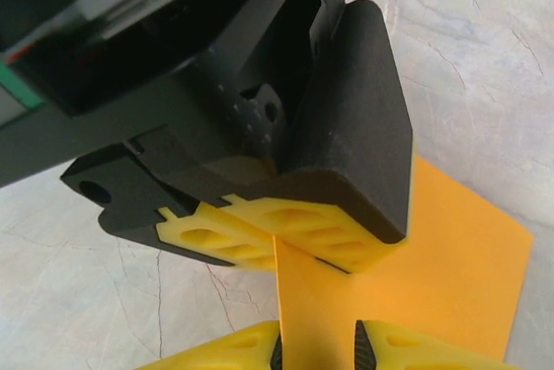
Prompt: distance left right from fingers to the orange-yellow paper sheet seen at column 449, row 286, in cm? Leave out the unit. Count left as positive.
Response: -4.6

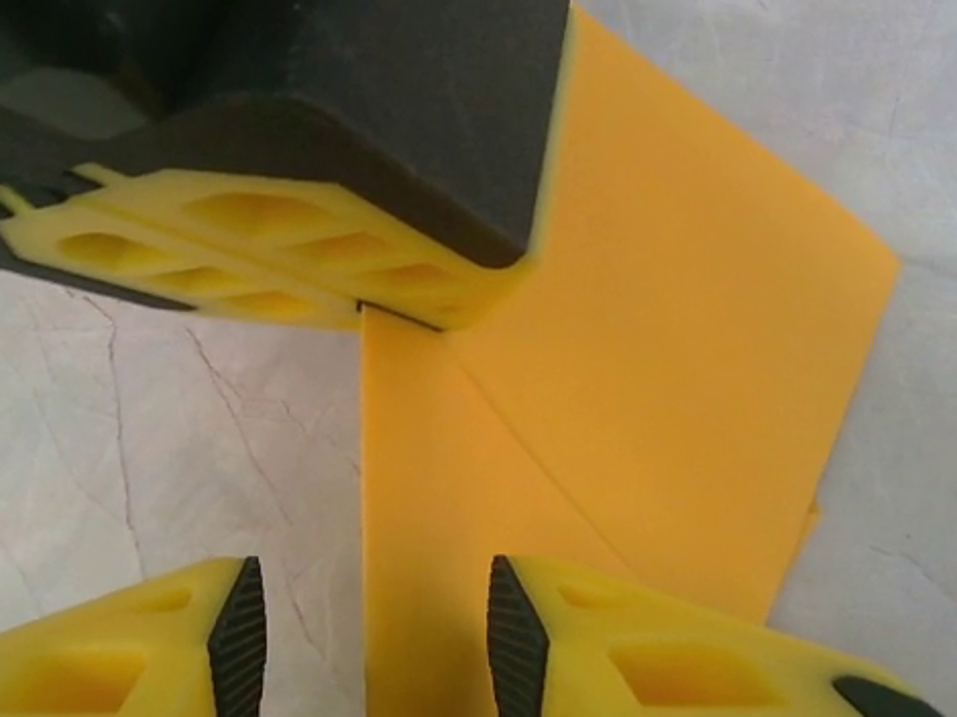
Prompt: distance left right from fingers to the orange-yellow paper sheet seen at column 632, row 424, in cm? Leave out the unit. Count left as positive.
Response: -4.3

